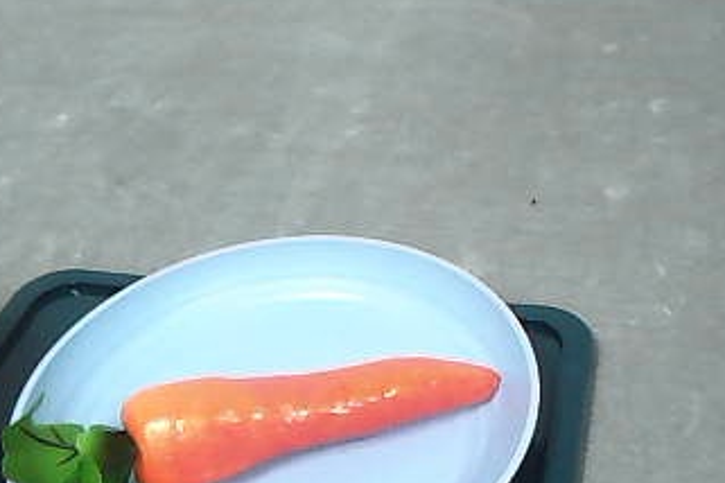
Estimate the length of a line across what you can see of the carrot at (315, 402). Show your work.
Actual span ≈ 12.7 cm
Opposite edges: (136, 447), (474, 363)
Span in pixels = √((474 - 136)² + (447 - 363)²) = 348 px
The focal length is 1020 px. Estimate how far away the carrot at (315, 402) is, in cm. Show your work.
Distance = focal length × actual span / span in pixels = 1020 × 12.7 / 348 = 37.2 cm
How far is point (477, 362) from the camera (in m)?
0.399
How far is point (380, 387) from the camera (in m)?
0.373
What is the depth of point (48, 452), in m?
0.346
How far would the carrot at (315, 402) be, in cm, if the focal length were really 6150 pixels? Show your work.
Distance = focal length × actual span / span in pixels = 6150 × 12.7 / 348 = 224.4 cm
